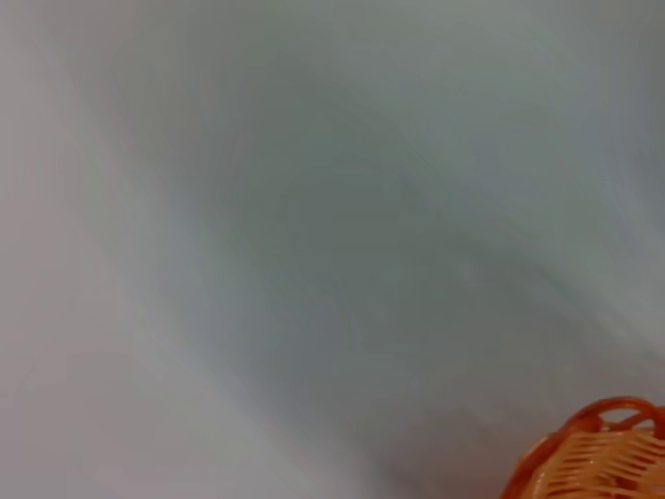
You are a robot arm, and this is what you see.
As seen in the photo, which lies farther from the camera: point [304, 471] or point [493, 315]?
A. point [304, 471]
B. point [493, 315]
B.
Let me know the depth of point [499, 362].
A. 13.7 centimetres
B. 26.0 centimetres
B.
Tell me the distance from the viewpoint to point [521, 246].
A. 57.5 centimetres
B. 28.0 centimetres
B.
